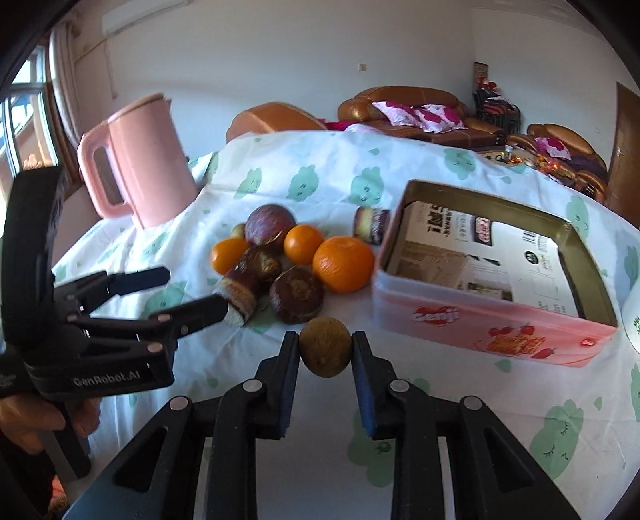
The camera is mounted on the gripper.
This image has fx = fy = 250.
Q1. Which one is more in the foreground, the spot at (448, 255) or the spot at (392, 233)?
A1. spot at (392, 233)

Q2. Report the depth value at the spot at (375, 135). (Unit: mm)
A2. 298

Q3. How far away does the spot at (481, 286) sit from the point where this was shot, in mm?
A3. 175

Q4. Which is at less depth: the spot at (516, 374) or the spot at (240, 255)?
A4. spot at (516, 374)

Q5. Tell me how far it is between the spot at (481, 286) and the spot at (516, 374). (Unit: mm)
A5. 82

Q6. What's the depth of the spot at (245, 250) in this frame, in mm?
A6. 209

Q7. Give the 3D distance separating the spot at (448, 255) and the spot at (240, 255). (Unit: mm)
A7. 188

